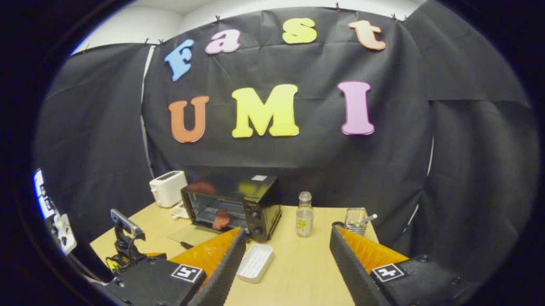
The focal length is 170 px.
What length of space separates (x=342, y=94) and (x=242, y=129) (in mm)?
553

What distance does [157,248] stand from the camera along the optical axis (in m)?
0.430

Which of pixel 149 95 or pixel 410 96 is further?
pixel 149 95

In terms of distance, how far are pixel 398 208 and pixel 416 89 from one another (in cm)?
74.9

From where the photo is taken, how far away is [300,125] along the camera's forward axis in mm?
823

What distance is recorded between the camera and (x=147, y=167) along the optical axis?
3.241ft

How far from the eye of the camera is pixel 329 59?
72.2 centimetres

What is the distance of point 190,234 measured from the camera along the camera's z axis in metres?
0.551

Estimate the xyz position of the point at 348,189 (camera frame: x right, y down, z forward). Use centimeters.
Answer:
(38.8, 20.4, 78.7)

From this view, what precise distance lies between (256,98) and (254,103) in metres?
0.031

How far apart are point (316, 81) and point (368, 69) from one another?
0.290m

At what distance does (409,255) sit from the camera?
0.561m

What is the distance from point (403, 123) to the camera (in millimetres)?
652

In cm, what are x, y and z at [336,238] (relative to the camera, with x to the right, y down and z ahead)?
(5.2, 8.0, 11.7)

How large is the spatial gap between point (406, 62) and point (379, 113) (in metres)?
0.427

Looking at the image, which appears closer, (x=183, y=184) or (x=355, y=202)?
(x=355, y=202)

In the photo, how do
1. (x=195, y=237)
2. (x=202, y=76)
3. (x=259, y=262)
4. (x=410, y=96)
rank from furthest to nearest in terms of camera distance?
1. (x=202, y=76)
2. (x=410, y=96)
3. (x=195, y=237)
4. (x=259, y=262)

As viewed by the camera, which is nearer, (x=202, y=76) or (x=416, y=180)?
(x=416, y=180)

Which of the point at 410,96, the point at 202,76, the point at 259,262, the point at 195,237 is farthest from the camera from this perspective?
the point at 202,76

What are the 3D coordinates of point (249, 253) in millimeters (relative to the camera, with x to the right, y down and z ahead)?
(-74, 336, 421)

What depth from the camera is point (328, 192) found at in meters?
0.821

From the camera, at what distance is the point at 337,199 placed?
81.3 cm

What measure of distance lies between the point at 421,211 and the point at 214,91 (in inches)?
55.20
